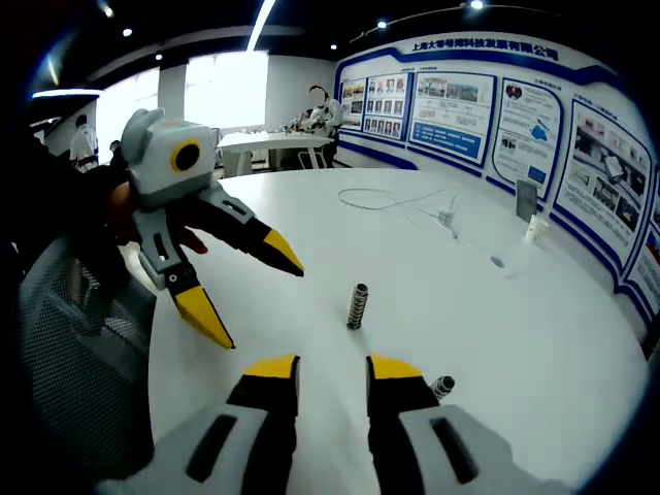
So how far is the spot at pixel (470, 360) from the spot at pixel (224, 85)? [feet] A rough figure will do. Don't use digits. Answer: sixteen feet
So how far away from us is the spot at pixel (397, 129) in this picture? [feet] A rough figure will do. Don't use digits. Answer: nine feet
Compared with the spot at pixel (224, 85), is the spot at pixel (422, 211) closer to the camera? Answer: yes
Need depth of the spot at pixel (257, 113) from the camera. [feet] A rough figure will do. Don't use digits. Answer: twelve feet
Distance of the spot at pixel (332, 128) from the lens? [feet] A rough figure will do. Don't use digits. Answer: eight feet
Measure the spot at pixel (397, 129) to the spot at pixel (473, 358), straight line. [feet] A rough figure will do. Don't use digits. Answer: eleven feet
